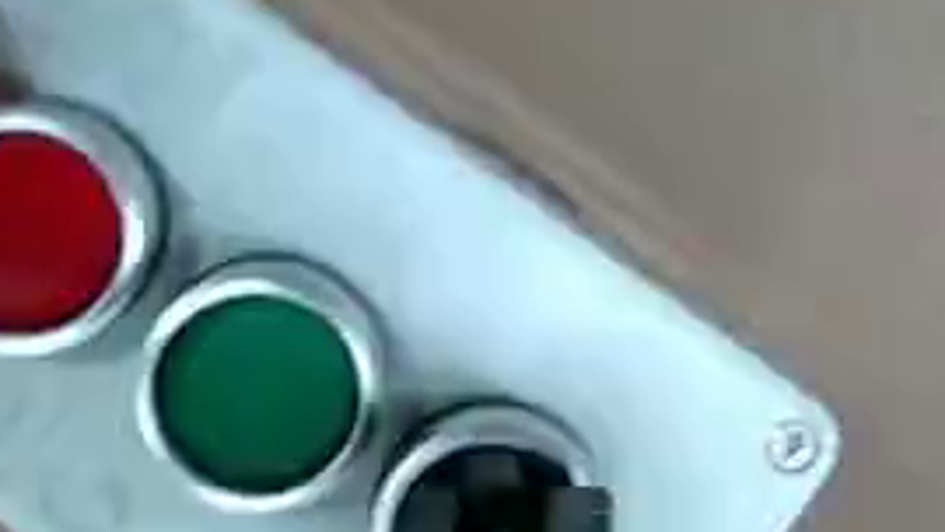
Operator: To guard the small red button @ (19, 225) against a sideways collision with the green button @ (260, 397), on which side of the small red button @ (19, 225) should a bumper go, left or right?
Robot: Right
Operator: If something is placed just left of the green button @ (260, 397) in the picture, is it on the side of the green button @ (260, 397) that faces the small red button @ (19, 225)?
Robot: Yes
